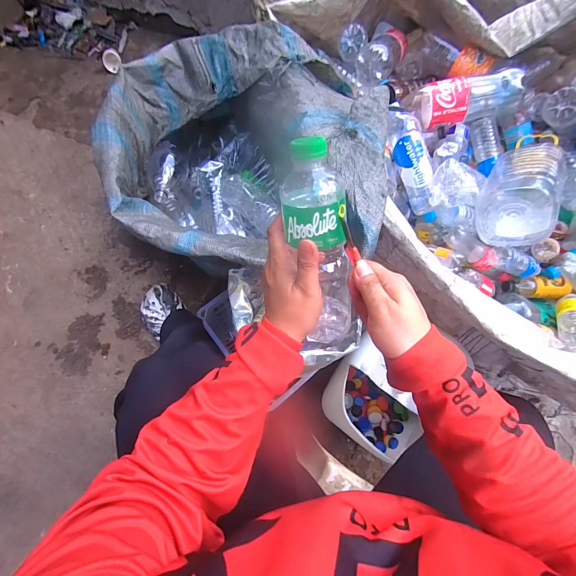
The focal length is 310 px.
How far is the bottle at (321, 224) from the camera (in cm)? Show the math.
Endpoints: (305, 136), (331, 345)
Actual size ≈ 21.2 cm
Size in the image = √((331 - 305)² + (345 - 136)²) = 211 px
Distance from the camera = focal length × actual size / size in the image = 310 × 21.2 / 211 = 31.1 cm
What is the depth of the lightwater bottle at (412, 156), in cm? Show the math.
Endpoints: (396, 108), (424, 215)
Actual size ≈ 27.6 cm
Size in the image = √((424 - 396)² + (215 - 108)²) = 111 px
Distance from the camera = focal length × actual size / size in the image = 310 × 27.6 / 111 = 77.1 cm
